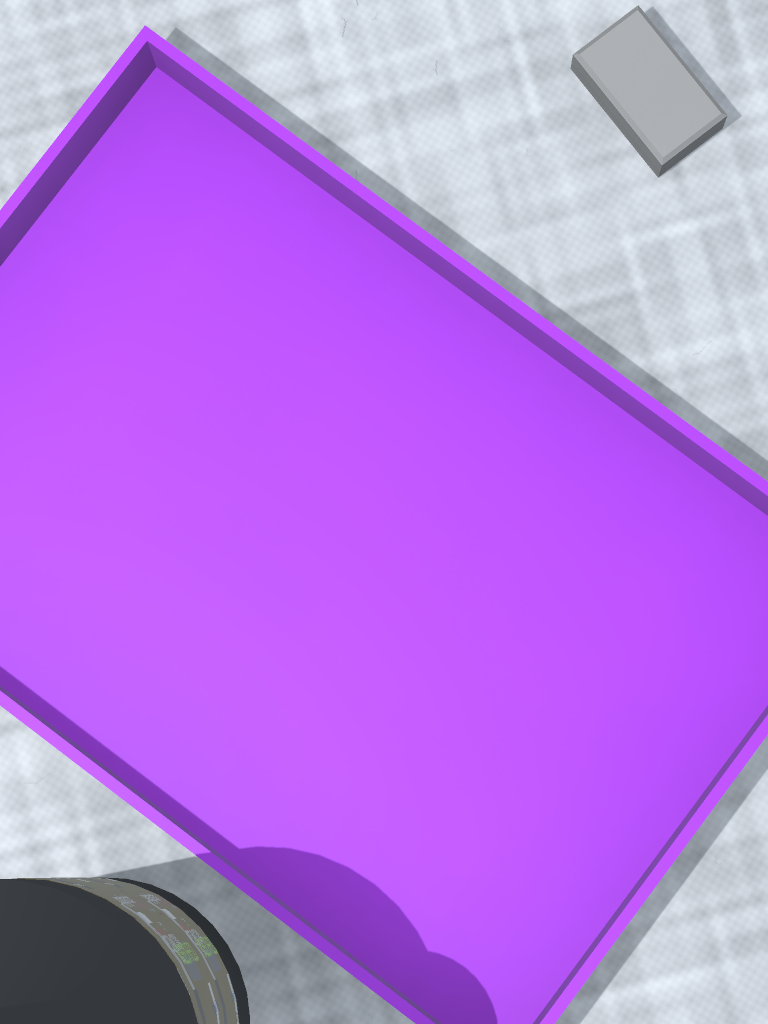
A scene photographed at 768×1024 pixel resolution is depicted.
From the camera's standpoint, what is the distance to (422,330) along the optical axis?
753 millimetres

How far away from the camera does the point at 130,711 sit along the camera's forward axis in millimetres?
742

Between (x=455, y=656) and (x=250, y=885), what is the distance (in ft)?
0.272

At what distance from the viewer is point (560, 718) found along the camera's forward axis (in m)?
0.739

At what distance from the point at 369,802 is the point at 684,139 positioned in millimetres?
194

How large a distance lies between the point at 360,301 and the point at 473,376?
3.7 cm

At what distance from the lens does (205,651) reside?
74.3 centimetres

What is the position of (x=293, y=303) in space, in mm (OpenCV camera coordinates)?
(-24, -56, 755)

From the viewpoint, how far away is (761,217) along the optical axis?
75.8 centimetres

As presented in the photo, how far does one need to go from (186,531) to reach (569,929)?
14.5 centimetres

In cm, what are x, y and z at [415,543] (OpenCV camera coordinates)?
(0.8, 0.8, 74.6)

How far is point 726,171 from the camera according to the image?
76.0cm

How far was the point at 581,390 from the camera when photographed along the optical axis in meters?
0.750

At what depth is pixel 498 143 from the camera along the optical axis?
762 mm
